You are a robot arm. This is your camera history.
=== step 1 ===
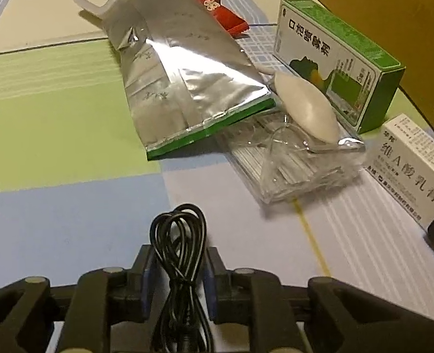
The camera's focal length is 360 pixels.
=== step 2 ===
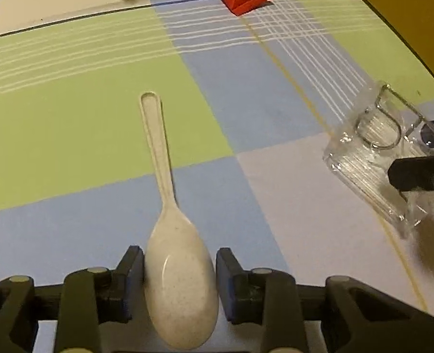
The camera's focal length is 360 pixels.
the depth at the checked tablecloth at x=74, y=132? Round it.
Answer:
21 cm
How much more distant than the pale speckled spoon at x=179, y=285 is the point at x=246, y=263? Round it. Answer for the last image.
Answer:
4 cm
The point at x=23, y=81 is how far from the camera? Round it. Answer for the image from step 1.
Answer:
25 cm
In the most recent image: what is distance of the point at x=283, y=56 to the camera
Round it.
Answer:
27 cm
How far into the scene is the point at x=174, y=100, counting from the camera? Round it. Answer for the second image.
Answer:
23 cm
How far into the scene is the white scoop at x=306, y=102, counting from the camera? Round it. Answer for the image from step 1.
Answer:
20 cm
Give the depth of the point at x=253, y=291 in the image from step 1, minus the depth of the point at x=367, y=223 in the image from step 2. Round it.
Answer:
-11 cm
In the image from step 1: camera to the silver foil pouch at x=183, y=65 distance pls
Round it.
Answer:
21 cm
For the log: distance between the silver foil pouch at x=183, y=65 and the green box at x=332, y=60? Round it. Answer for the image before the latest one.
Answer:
11 cm
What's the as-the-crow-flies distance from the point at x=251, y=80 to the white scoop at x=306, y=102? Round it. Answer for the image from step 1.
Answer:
3 cm
